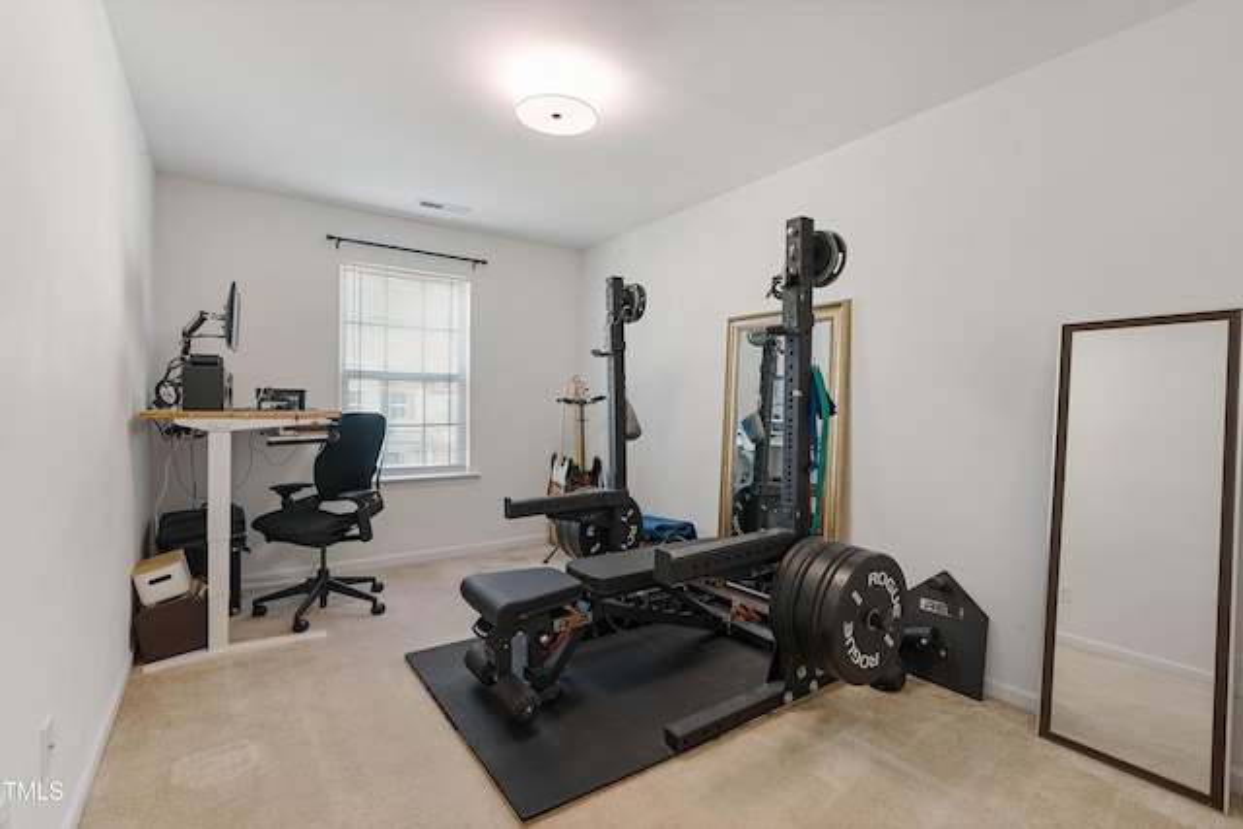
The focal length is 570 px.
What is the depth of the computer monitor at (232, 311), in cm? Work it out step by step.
Opposite edges: (233, 281), (230, 350)
Actual size ≈ 36.5 cm
Size in the image = √((233 - 230)² + (350 - 281)²) = 69 px
Depth = focal length · actual size / size in the image = 570 · 36.5 / 69 = 301.5 cm
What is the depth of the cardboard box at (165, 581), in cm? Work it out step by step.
Opposite edges: (133, 587), (189, 569)
Actual size ≈ 28.5 cm
Size in the image = √((189 - 133)² + (587 - 569)²) = 59 px
Depth = focal length · actual size / size in the image = 570 · 28.5 / 59 = 275.3 cm
